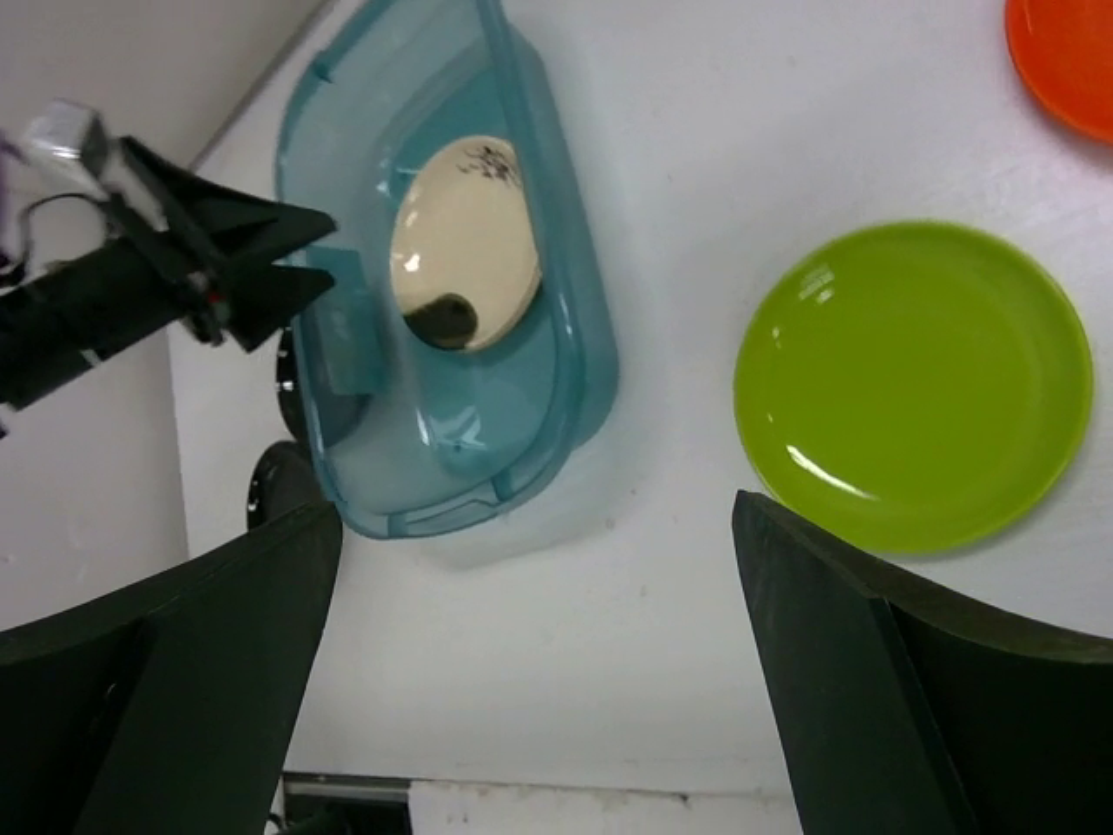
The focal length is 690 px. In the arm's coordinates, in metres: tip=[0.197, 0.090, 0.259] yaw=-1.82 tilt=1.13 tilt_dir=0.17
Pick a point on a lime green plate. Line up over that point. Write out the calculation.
Lime green plate: pixel (913, 374)
Going straight down, the gripper lands at: (869, 495)
Offset right in the picture ≈ 0.023 m
Offset up in the picture ≈ 0.054 m
Picture right, in the arm's axes = (cos(yaw), sin(yaw)) = (cos(-1.82), sin(-1.82)) = (-0.247, -0.969)
Picture up, in the arm's axes = (-sin(yaw), cos(yaw)) = (0.969, -0.247)
Move = offset right · picture right + offset up · picture up = 0.023 · (-0.247, -0.969) + 0.054 · (0.969, -0.247) = (0.047, -0.036) m
Goal = tip + move = (0.197, 0.090) + (0.047, -0.036) = (0.244, 0.054) m
Length of the move = √(0.047² + (-0.036)²) = 0.059 m
Lined up already (within 0.02 m)? 0.059 ≥ 0.02, so no
